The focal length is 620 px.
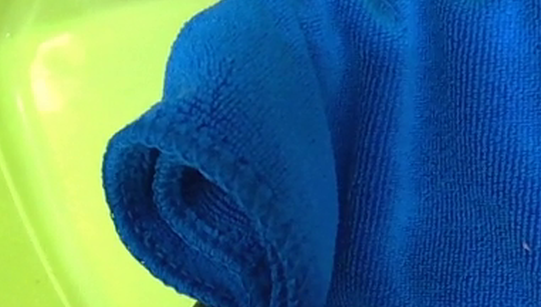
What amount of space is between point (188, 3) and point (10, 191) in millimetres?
121

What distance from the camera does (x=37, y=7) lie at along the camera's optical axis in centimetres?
23.7

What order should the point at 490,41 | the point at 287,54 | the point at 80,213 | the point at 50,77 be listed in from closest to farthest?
the point at 287,54 → the point at 490,41 → the point at 50,77 → the point at 80,213

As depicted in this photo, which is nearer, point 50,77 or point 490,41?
point 490,41

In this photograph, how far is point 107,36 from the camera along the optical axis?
233 millimetres

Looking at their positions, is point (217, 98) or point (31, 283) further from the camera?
point (31, 283)

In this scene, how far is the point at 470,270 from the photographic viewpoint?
6.24 inches

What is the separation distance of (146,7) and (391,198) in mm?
119

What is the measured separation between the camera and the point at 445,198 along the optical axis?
0.514 feet

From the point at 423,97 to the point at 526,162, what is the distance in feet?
0.100

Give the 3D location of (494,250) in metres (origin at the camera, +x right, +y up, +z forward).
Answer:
(0.058, -0.025, 0.158)

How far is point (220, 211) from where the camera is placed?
0.358 feet

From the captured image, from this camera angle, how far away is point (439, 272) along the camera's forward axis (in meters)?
0.158

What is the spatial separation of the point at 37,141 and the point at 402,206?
0.172 meters

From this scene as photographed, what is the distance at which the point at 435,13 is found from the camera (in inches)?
5.94

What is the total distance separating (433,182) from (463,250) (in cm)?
2.0

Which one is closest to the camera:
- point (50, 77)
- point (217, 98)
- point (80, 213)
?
point (217, 98)

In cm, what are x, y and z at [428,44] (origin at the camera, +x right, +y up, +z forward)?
(3.8, 2.6, 15.1)

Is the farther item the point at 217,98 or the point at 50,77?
the point at 50,77

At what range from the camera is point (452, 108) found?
153mm

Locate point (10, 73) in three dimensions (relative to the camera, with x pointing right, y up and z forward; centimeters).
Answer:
(-10.5, 3.2, 25.1)

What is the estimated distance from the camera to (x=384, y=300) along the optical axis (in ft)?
0.521
